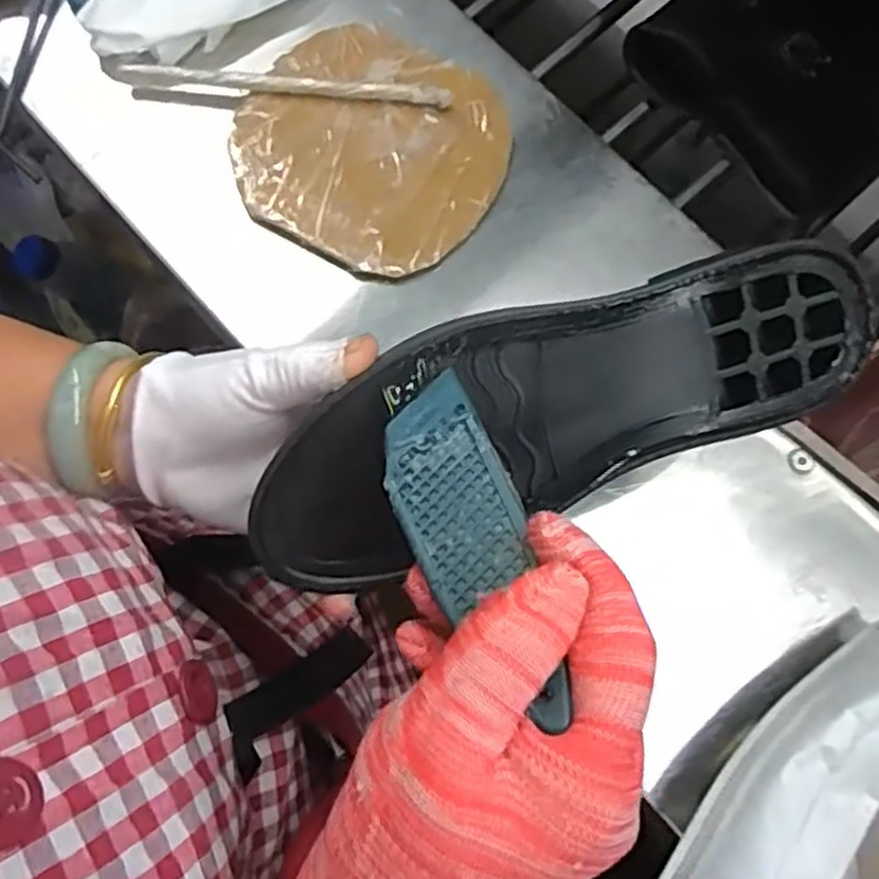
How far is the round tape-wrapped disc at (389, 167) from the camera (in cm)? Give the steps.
Edge pixels: (244, 98), (482, 223)
Real size: about 15.7 cm
Size in pixels = sqrt((482 - 244)^2 + (223 - 98)^2) = 269 px
Focal length: about 770 px
Depth = focal length * real size / size in pixels = 770 * 15.7 / 269 = 44.9 cm
